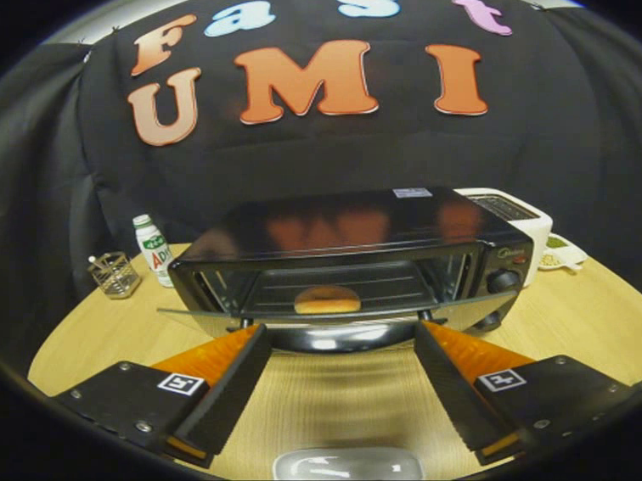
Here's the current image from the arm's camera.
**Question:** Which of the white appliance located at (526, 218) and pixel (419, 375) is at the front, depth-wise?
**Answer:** pixel (419, 375)

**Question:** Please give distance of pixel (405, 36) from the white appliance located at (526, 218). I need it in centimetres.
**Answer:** 66.3 centimetres

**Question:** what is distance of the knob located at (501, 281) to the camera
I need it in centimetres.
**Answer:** 22.1 centimetres

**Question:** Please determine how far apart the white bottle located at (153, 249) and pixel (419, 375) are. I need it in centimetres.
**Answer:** 53.2 centimetres

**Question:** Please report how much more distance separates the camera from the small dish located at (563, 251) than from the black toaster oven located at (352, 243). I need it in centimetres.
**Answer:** 19.1 centimetres

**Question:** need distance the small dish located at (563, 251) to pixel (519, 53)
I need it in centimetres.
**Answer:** 73.9 centimetres

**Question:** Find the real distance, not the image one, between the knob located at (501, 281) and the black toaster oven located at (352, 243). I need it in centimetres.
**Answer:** 15.0 centimetres

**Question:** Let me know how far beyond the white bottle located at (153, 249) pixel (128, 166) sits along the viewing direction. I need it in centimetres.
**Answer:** 33.4 centimetres

